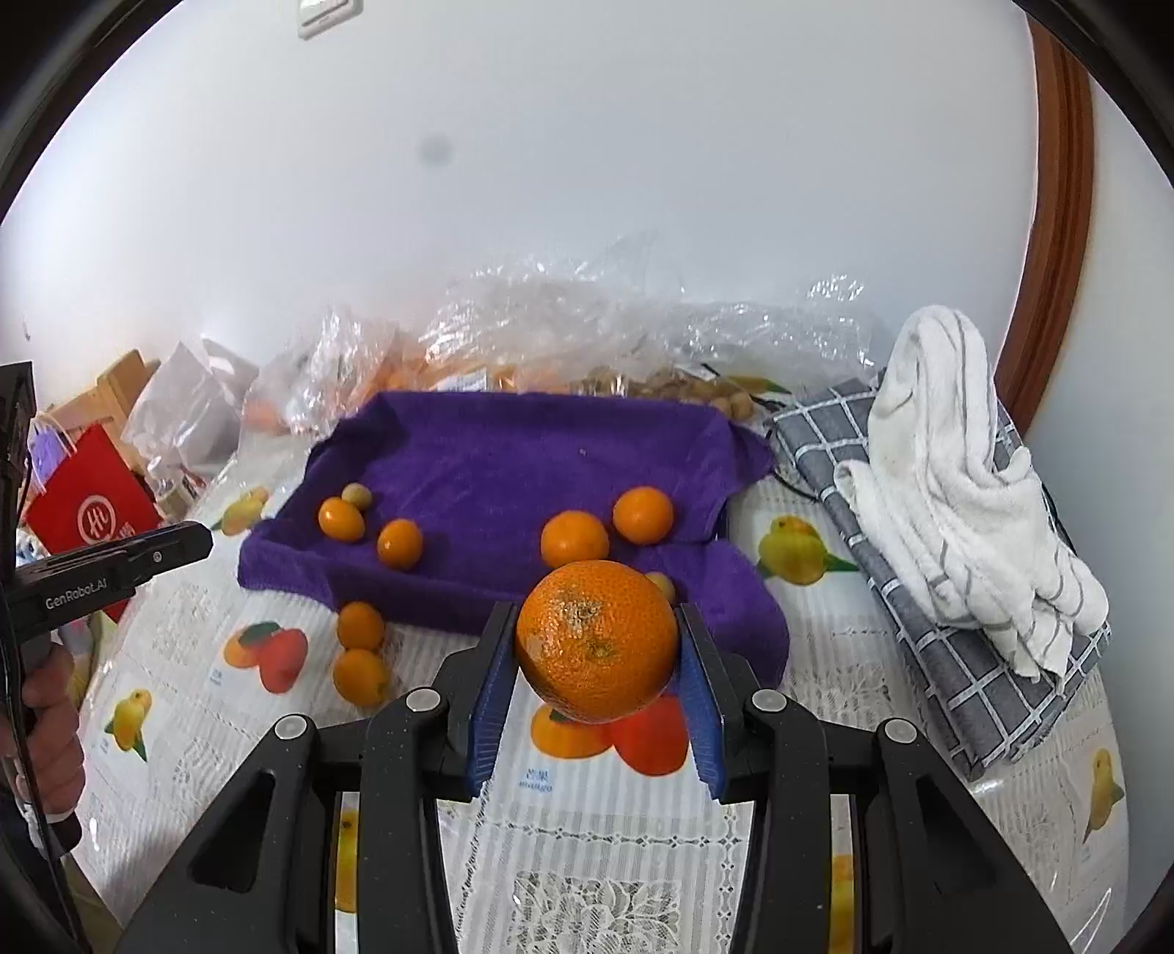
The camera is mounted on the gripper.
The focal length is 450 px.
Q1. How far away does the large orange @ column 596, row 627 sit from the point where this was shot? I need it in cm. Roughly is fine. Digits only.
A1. 10

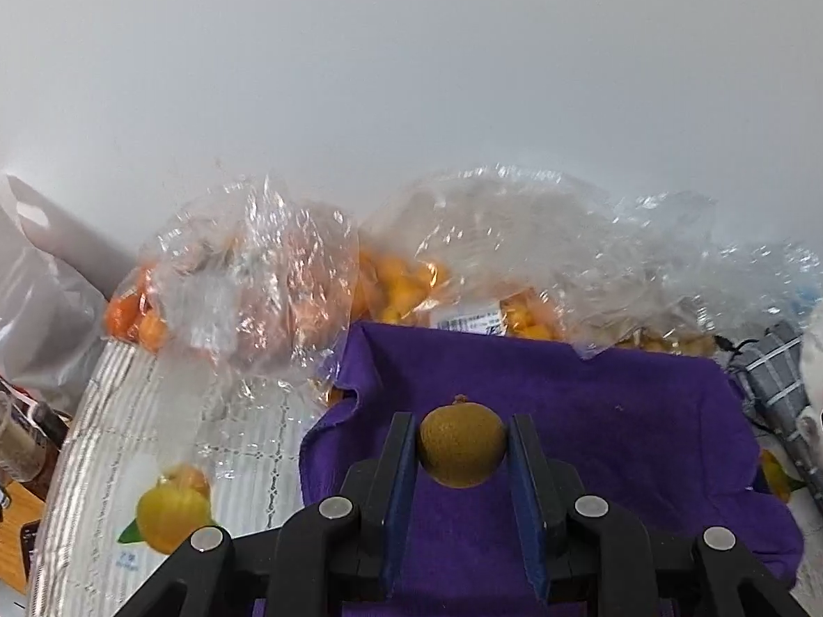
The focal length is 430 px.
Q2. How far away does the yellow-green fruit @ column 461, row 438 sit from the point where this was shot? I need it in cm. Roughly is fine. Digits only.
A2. 11

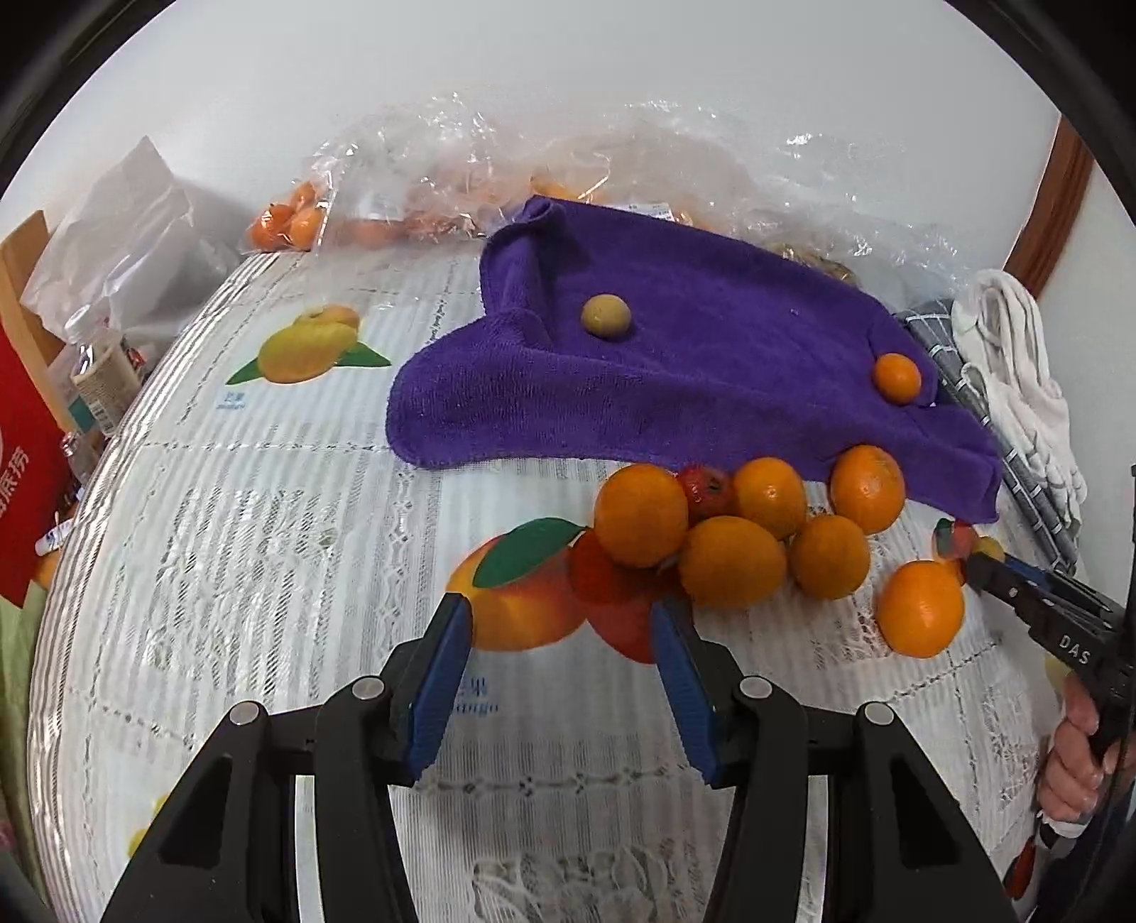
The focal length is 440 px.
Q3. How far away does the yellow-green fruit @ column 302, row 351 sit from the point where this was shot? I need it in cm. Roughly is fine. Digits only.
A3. 19

